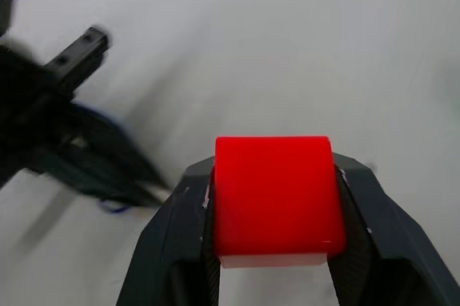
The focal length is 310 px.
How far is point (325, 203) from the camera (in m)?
0.075
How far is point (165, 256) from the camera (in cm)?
6.0
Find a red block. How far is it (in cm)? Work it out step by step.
Position in the image: (274, 193)
Edge pixels: (279, 137), (280, 257)
Size in pixels = √((280 − 279)² + (257 − 137)²) = 120 px
True size ≈ 3.1 cm
Depth = focal length × true size ÷ size in pixels = 310 × 3.1 ÷ 120 = 8.0 cm
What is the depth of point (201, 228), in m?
0.062
